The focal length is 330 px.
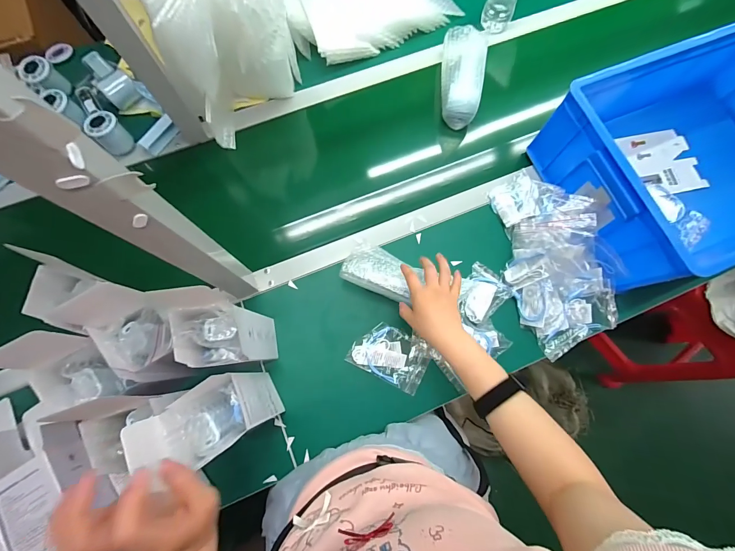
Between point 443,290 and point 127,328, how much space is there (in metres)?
0.42

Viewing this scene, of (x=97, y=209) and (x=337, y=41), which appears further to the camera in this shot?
(x=337, y=41)

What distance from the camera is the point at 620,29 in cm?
104.2

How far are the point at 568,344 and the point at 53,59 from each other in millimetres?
1165

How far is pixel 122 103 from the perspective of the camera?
2.114ft

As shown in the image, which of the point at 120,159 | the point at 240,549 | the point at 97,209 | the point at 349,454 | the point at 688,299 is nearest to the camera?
the point at 97,209

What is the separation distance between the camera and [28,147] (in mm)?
186

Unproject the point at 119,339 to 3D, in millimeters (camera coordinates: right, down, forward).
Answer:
(-306, 79, 402)

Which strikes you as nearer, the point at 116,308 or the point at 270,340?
the point at 116,308

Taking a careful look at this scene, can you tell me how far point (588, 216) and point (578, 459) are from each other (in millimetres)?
365

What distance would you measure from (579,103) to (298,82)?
1.736 ft

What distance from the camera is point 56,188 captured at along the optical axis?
0.720 ft

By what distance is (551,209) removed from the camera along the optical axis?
22.30 inches

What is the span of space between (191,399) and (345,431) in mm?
265

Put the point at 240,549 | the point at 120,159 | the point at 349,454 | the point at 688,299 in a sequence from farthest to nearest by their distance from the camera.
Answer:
the point at 688,299
the point at 120,159
the point at 240,549
the point at 349,454

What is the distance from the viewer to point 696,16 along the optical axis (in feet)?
3.23

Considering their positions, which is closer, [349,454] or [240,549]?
[349,454]

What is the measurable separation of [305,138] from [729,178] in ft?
3.12

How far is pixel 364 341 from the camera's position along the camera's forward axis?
22.17 inches

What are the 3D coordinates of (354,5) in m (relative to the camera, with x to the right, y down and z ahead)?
(-0.025, -0.544, 0.657)

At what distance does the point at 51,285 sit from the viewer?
40.1 centimetres

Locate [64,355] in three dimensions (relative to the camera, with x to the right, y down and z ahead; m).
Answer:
(-0.345, 0.091, 0.371)

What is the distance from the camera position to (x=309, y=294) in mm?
595
